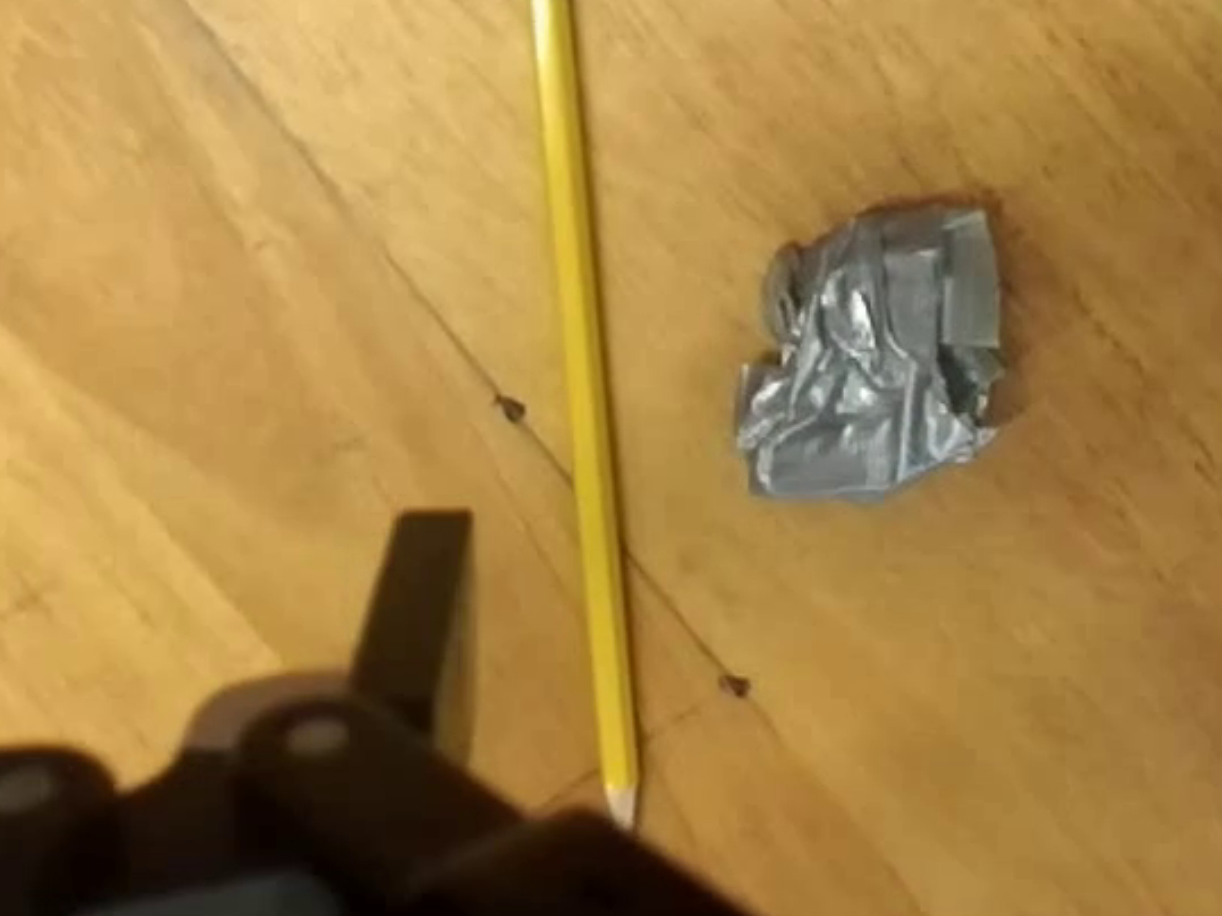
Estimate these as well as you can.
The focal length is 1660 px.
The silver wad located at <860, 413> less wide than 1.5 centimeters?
no
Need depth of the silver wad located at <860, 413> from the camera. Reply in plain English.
Maybe 27.8 centimeters.
